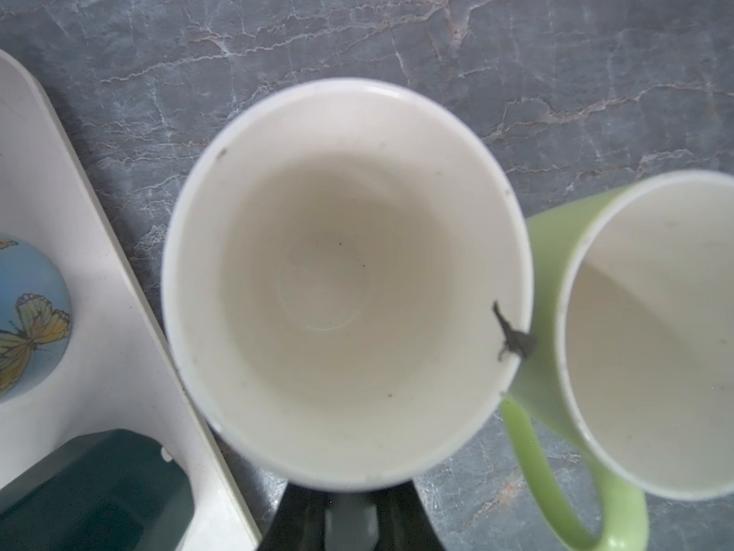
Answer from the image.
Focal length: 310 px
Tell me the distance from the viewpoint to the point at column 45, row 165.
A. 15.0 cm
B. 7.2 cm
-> A.
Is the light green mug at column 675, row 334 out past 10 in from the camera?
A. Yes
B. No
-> B.
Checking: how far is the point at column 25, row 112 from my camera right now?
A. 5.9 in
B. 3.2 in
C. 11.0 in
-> A.
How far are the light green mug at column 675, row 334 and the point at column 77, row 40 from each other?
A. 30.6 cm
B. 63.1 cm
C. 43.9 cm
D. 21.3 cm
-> A.
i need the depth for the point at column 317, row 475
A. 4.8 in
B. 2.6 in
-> B.
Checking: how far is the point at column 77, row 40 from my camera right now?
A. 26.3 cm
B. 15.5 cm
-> B.
